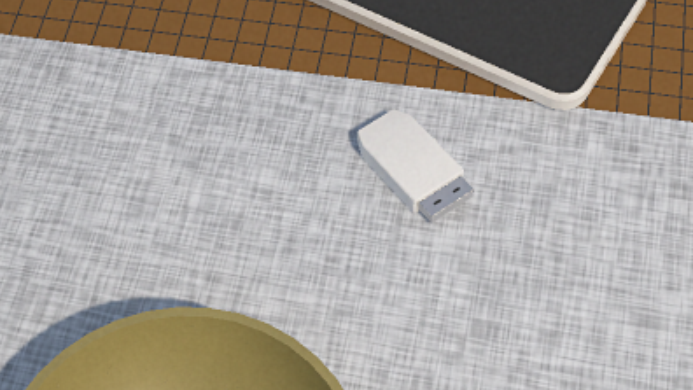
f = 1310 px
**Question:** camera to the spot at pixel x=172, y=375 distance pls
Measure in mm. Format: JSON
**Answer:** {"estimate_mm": 397}

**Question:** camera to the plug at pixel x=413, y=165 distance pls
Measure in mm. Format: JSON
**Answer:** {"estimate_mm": 446}

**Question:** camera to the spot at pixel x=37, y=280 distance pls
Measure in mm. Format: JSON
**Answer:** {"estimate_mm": 430}

